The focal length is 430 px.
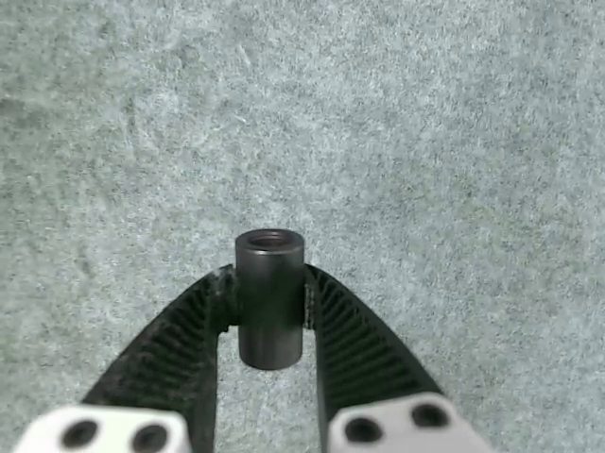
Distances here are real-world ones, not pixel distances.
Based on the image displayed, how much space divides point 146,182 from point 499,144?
0.177 metres

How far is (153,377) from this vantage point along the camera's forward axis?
8.6cm

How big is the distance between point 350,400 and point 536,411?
0.746 ft

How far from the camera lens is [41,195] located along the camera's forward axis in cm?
19.4

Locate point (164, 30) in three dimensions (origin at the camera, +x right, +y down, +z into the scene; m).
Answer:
(-0.059, -0.084, 0.190)

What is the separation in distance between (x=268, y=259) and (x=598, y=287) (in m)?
0.219

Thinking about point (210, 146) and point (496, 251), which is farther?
point (496, 251)

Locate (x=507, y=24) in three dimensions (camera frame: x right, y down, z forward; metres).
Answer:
(0.104, -0.097, 0.212)

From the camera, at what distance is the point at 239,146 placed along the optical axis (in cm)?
20.3

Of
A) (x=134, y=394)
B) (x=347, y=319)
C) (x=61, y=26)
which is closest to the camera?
(x=134, y=394)

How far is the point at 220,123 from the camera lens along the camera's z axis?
0.200 metres

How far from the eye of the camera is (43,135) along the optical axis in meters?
0.190

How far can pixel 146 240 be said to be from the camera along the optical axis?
0.204m

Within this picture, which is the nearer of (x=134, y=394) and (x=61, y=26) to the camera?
(x=134, y=394)

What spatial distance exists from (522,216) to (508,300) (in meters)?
0.047

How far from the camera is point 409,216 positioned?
0.221 metres

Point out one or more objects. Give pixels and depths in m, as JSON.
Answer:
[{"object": "black cylindrical sleeve", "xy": [270, 312], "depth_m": 0.125}]

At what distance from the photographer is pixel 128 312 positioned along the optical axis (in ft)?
0.683
